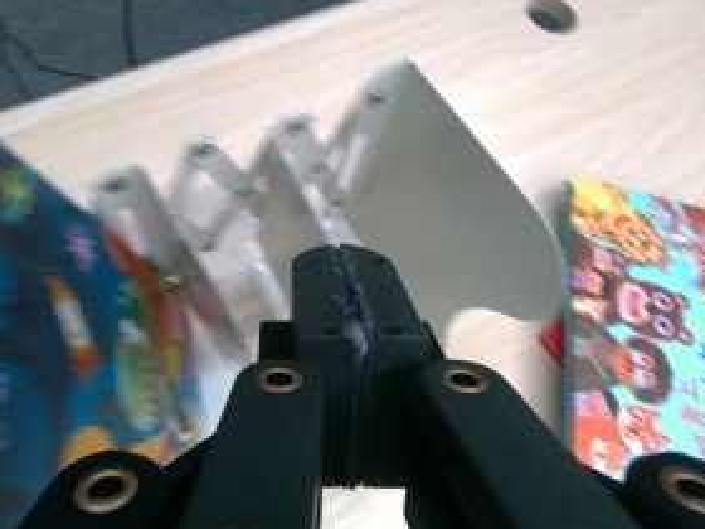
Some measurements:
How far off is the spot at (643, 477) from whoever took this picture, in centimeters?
Roughly 6.2 cm
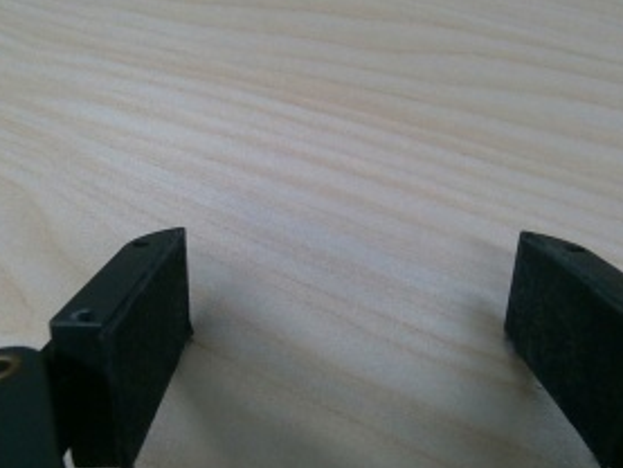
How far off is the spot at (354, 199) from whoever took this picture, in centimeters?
Roughly 12.1 cm
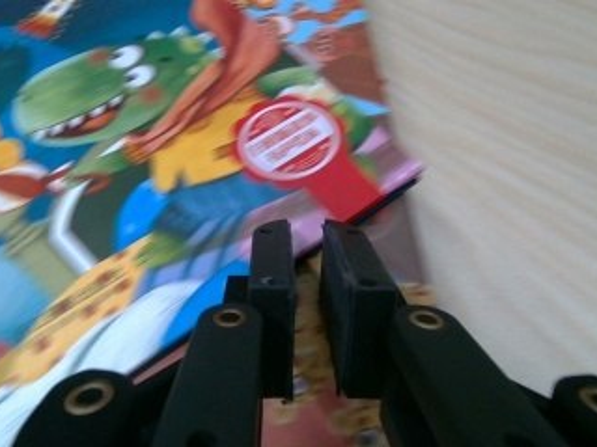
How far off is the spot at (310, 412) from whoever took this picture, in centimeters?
Roughly 9.9 cm
